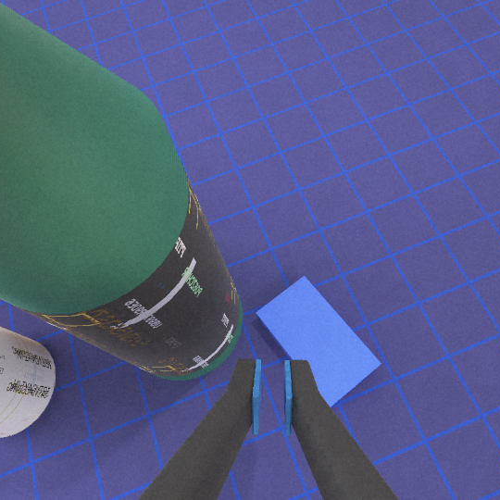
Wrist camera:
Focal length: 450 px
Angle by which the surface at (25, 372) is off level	90 deg
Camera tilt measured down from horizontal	65 deg
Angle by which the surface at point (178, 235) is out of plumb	1 deg
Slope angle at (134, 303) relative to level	90 deg
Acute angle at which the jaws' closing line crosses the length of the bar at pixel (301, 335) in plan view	51 deg
